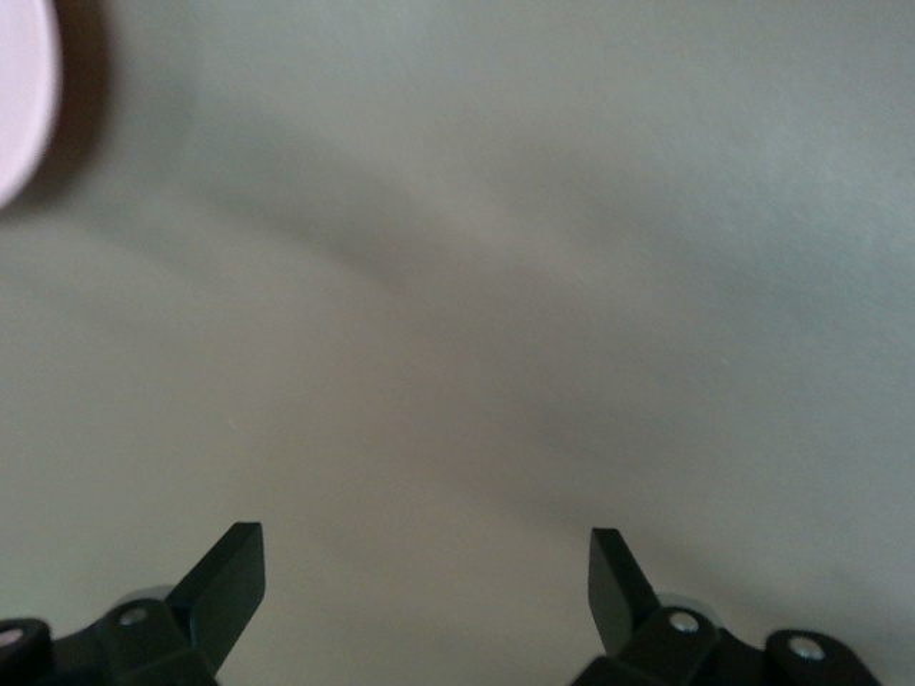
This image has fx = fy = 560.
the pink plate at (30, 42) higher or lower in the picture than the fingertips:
Higher.
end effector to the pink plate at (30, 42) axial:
0.08 metres.
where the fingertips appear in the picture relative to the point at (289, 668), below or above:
Above.
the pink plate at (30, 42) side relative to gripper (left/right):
Left.
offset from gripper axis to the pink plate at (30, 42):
Left by 0.17 metres and up by 0.18 metres.
